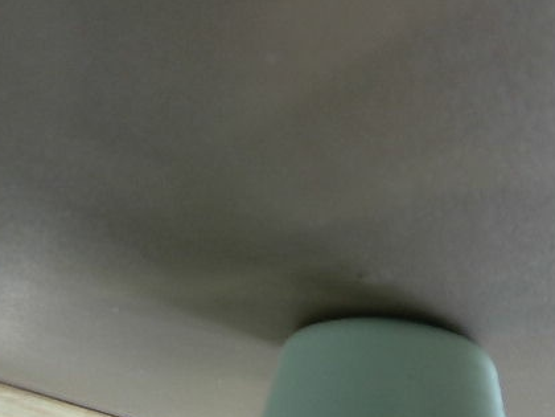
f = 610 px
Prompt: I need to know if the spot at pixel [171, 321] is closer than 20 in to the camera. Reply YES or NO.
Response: YES

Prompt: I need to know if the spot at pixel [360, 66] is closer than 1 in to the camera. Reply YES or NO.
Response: NO

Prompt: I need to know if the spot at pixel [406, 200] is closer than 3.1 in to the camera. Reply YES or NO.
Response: NO

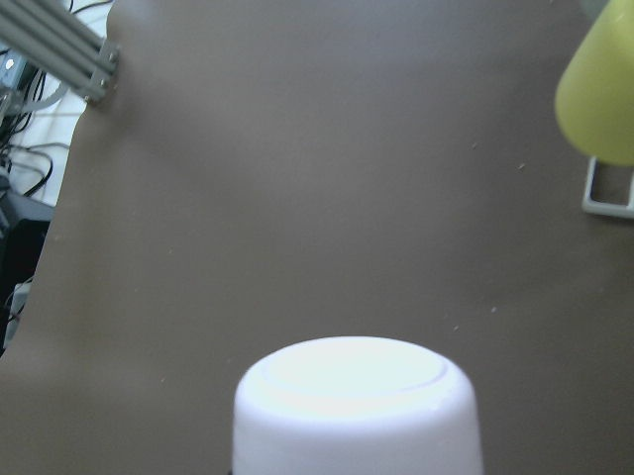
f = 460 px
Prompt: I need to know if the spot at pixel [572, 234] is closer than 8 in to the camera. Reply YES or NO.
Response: NO

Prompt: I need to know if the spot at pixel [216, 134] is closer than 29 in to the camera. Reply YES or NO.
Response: YES

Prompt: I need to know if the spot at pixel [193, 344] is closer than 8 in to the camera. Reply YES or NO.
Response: NO

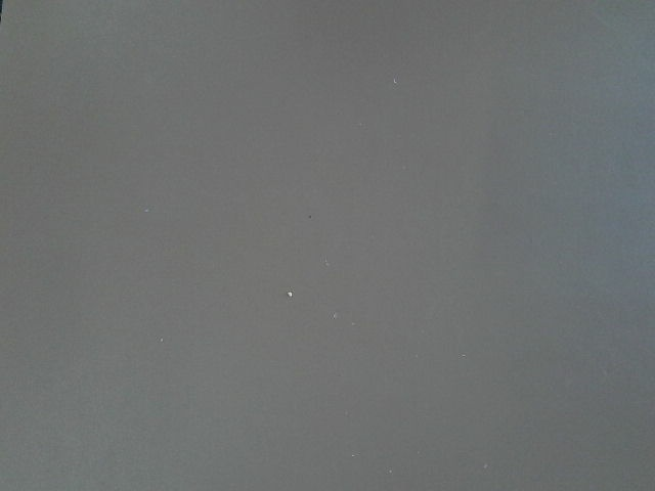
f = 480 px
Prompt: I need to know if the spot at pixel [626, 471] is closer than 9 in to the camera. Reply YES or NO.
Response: NO

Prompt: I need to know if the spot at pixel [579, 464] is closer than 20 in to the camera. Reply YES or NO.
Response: YES

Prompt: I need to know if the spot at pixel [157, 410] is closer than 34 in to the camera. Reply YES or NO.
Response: YES

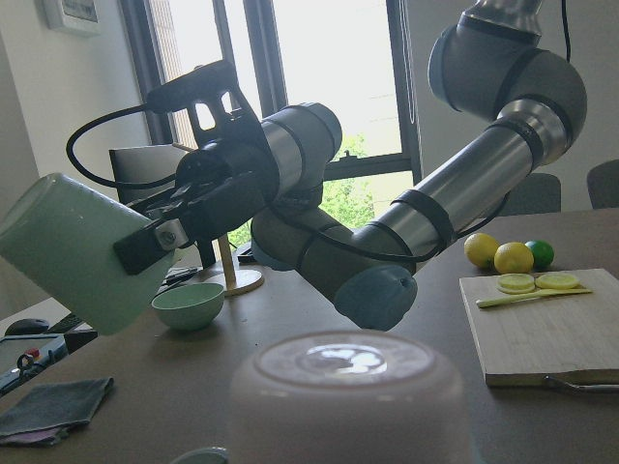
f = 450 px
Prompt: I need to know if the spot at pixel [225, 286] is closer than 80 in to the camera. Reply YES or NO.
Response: YES

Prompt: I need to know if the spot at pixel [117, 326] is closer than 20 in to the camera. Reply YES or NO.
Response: YES

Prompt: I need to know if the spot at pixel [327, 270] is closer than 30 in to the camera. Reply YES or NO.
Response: YES

